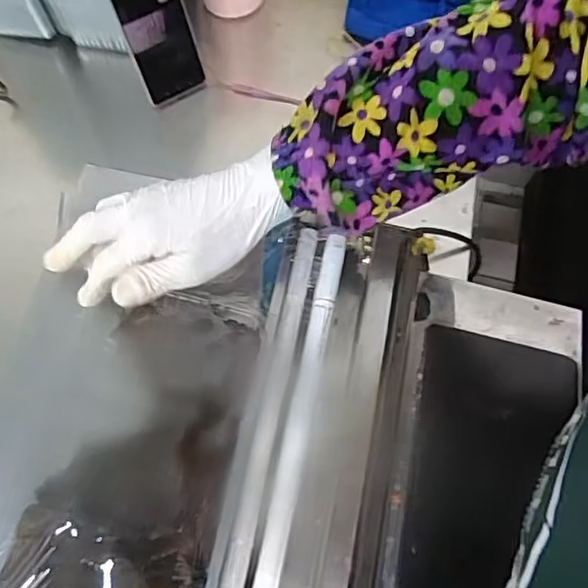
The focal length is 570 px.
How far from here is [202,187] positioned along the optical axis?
368mm

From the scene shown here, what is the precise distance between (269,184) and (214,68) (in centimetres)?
39.2

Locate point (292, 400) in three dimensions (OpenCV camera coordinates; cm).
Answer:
(-0.2, 7.2, 39.0)

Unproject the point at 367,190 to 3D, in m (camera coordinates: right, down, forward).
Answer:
(0.048, -0.070, 0.386)

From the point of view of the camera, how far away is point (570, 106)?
13.33 inches

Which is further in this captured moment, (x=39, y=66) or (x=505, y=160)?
(x=39, y=66)

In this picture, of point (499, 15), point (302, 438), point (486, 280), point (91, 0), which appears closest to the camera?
point (499, 15)

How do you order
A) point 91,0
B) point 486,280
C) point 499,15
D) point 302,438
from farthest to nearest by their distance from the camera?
point 486,280 > point 91,0 > point 302,438 > point 499,15

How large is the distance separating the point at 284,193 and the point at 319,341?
0.113 m

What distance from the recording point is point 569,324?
499 millimetres

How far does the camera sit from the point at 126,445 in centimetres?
34.2

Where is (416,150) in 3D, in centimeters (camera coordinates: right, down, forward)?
(7.5, -8.8, 35.6)

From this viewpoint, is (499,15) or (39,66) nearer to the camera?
(499,15)

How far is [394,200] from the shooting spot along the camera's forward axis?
15.46 inches

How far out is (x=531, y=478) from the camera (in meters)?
0.449

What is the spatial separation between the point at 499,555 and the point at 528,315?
0.192 metres

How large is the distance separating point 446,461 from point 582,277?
1.281ft

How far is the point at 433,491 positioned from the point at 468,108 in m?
0.284

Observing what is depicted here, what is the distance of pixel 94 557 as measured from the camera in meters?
0.312

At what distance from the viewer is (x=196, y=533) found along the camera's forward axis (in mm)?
341

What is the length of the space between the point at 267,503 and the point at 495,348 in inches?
9.01

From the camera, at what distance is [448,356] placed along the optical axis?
1.539 ft
